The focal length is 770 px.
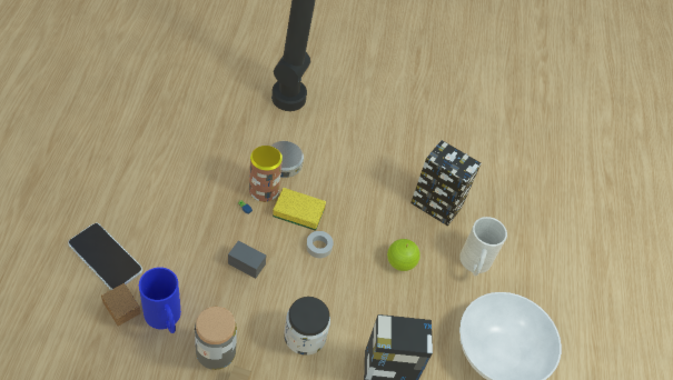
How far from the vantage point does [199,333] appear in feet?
4.427

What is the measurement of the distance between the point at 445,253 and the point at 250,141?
0.510 meters

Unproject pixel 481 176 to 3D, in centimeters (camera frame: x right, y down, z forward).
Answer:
(33.4, -3.2, 179.4)

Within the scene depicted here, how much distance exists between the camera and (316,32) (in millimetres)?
2014

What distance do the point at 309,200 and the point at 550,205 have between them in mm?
553

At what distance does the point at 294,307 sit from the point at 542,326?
1.630 ft

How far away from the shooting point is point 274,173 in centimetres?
160.1

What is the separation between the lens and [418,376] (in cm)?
142.1

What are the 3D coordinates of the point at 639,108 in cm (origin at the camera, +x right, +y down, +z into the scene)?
(77.1, -20.9, 198.8)

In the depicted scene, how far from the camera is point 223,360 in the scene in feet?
4.625

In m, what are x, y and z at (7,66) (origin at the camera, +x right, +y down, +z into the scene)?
(-0.786, -0.296, 1.821)

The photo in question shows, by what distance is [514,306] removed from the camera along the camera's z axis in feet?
5.099

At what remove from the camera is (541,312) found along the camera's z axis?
5.016ft

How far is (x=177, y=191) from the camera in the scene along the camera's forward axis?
5.469 feet

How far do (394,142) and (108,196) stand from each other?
66.2 centimetres

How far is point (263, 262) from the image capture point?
1.559 metres
